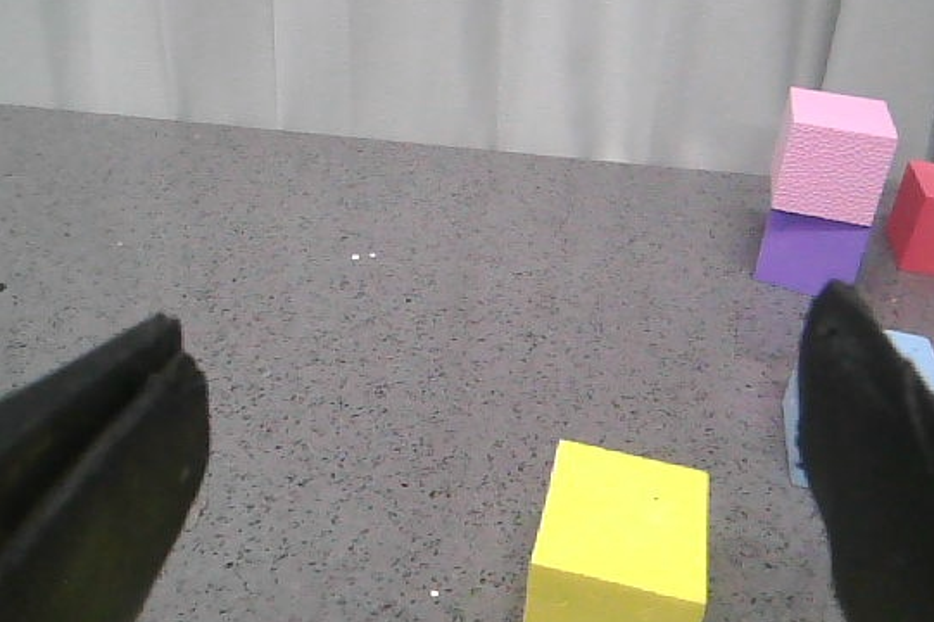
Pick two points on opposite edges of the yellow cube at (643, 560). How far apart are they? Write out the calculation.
True size ≈ 6.0 cm
Edge pixels: (533, 545), (707, 569)
Size in pixels = √((707 - 533)² + (569 - 545)²) = 176 px
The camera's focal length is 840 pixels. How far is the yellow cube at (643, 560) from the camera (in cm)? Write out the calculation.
Distance = focal length · true size / size in pixels = 840 · 6.0 / 176 = 28.6 cm
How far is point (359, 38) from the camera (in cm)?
67.4
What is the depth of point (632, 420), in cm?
44.2
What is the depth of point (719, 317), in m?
0.53
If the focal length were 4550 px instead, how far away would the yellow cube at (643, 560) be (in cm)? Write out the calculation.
Distance = focal length · true size / size in pixels = 4550 · 6.0 / 176 = 155.1 cm
